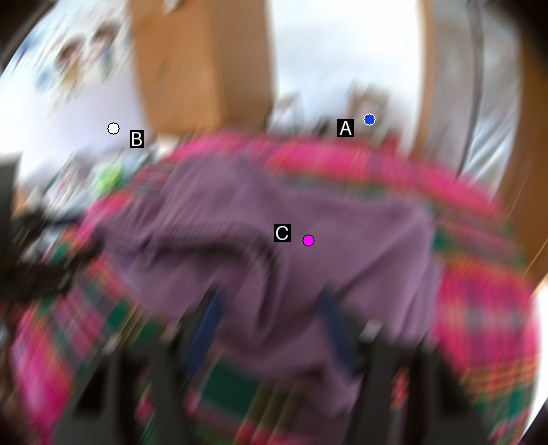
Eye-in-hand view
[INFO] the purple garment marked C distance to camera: 159 millimetres.
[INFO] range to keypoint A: 942 millimetres.
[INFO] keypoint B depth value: 1055 millimetres.
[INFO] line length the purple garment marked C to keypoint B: 1672 millimetres.
